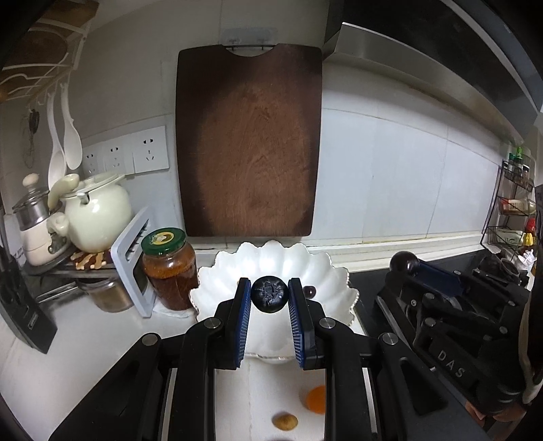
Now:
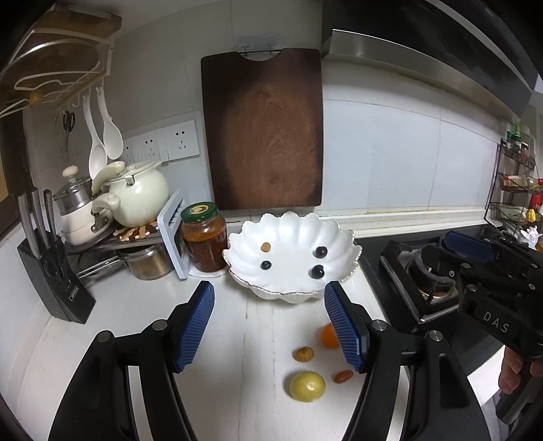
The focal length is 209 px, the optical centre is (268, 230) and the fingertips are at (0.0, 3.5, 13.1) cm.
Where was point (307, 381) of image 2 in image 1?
out of view
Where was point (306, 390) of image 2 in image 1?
out of view
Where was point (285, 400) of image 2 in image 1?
out of view
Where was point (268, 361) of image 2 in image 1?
[244, 426]
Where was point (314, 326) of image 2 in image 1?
[298, 387]
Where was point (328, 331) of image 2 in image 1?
[315, 395]
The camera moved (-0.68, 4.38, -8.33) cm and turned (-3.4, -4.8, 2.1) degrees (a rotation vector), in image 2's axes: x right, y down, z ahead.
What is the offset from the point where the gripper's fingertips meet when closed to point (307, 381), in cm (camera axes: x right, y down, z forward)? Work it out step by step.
Same point in image 1: out of view, so can't triangulate
Estimated depth: about 21.2 cm
Right of the camera: about 4.9 cm
Down from the camera: about 19.2 cm
Offset = (right, down, depth) - fingertips = (4.9, 19.2, 21.2) - (0.0, 3.5, 13.1) = (4.9, 15.7, 8.1) cm
Between the fingers? no
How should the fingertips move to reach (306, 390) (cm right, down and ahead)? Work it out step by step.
Same point in image 1: out of view, so can't triangulate
Estimated depth: about 20.4 cm
Right of the camera: about 4.8 cm
Down from the camera: about 20.2 cm
Offset = (right, down, depth) - fingertips = (4.8, 20.2, 20.4) - (0.0, 3.5, 13.1) = (4.8, 16.7, 7.3) cm
Between the fingers? no
